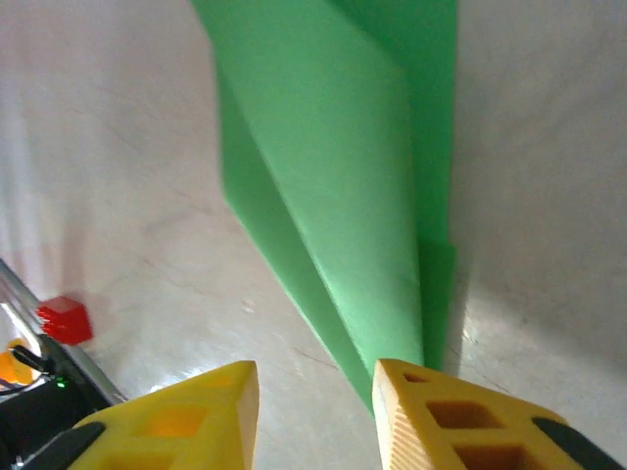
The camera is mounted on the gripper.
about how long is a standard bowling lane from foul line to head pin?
about 60 feet (18 m)
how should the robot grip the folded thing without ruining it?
pinch it lightly along a folded edge so it doesn't crumple.
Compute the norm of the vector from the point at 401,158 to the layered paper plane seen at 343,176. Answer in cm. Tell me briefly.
~2.2 centimeters
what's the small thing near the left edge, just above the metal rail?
a small red block
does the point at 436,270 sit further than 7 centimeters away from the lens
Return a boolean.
True
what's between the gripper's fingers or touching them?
the tip of the green folded paper
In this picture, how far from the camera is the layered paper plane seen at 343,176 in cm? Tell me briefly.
12.7 centimeters from the camera.
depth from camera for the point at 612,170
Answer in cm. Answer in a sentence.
That's 8.2 centimeters.
